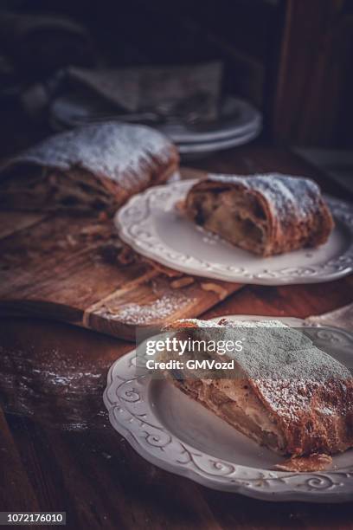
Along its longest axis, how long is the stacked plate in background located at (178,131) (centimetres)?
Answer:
Approximately 21.0 centimetres
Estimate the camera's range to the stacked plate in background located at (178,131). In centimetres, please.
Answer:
Approximately 102.5 centimetres
